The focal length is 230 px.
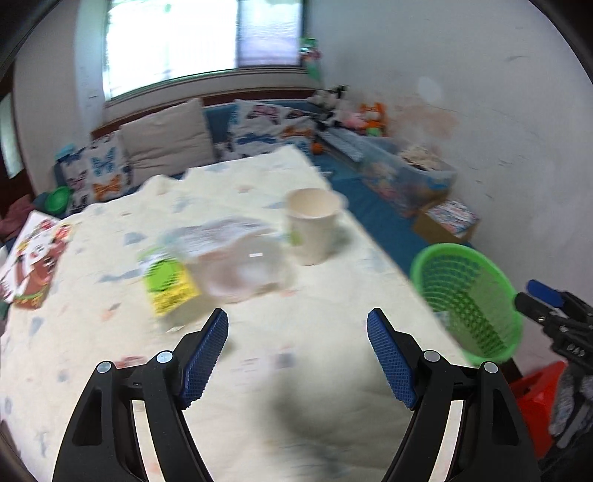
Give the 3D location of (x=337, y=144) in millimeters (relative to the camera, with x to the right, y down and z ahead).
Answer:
(269, -696, 1335)

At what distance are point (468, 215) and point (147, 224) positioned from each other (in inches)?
44.24

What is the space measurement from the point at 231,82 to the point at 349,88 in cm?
111.9

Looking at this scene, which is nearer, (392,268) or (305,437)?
(305,437)

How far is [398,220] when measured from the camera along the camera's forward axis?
0.908 metres

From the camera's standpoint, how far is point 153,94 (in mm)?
1429

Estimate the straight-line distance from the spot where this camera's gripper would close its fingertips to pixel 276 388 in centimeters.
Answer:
11.2

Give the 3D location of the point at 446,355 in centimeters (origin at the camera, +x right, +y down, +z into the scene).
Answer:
(17.6, 12.0, 20.5)

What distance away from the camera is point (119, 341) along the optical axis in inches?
7.88

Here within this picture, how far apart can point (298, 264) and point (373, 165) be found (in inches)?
35.81

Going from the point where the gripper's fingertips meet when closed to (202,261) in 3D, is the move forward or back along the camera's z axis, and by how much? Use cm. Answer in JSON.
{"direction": "forward", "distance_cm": 7.2}

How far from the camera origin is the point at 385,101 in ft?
3.595

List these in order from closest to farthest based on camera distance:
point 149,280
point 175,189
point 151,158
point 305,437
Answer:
point 305,437 → point 149,280 → point 175,189 → point 151,158

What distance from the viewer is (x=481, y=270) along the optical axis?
381 mm

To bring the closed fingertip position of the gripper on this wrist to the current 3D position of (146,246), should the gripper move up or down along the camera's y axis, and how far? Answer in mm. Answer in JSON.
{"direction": "up", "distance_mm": 46}

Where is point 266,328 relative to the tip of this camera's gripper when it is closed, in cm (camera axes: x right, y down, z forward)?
(-3.2, 4.8, 10.6)

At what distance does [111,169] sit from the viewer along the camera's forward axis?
3.492ft

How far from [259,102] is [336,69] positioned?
2.355ft

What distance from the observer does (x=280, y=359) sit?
0.211 metres

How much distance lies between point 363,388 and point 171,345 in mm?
207

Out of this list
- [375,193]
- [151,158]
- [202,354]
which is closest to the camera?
[202,354]

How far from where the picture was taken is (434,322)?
0.786ft

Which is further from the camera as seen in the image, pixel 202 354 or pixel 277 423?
pixel 277 423

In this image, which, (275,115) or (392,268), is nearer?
(392,268)

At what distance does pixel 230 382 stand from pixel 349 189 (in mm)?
1049

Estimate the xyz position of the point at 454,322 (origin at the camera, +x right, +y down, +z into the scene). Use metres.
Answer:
(0.407, 0.181, 0.465)

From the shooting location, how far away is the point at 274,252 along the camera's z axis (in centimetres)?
25.9
